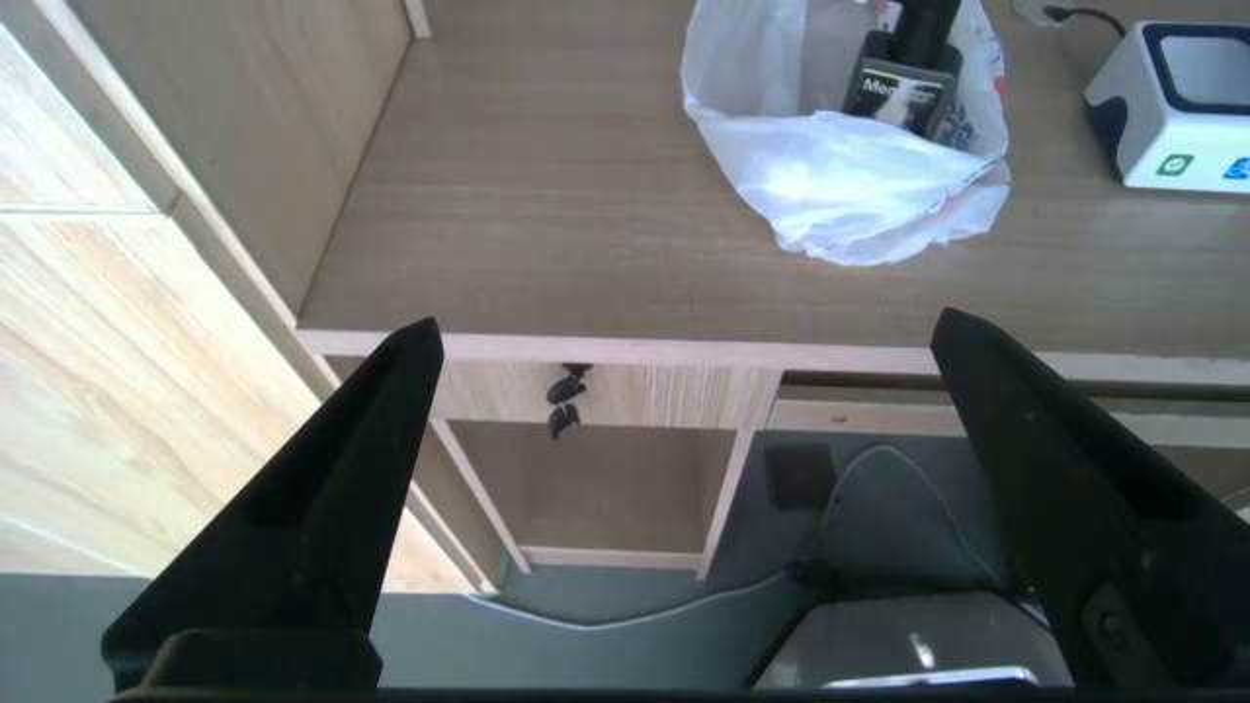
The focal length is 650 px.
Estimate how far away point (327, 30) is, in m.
0.427
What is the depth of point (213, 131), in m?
0.318
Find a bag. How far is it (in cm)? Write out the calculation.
Location: (862, 192)
Opposite edges: (702, 132), (1006, 132)
Size in the image = 1006 - 702 = 304 px
Actual size ~ 19.5 cm
Depth = focal length * actual size / size in the image = 650 * 19.5 / 304 = 41.7 cm
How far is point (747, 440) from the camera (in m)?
0.576
